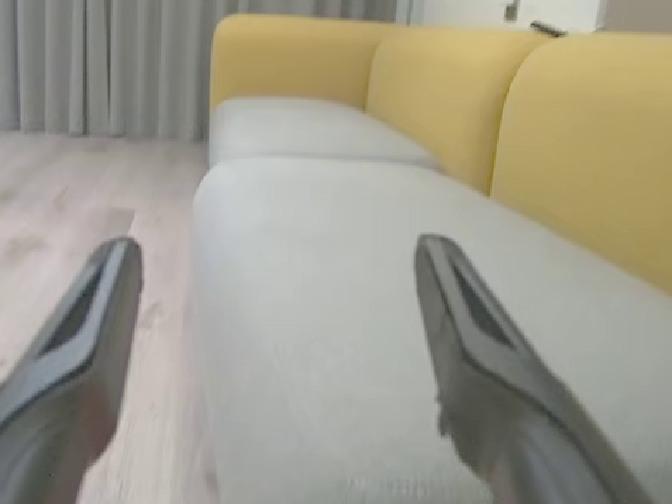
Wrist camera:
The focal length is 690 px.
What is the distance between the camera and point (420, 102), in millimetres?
2072 millimetres.
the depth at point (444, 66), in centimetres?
190.8 centimetres.
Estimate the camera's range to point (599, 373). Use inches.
25.4 inches.
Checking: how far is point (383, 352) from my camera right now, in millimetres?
644 millimetres.
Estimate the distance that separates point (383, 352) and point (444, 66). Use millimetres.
1425 millimetres.
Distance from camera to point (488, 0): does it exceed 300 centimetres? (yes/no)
No.
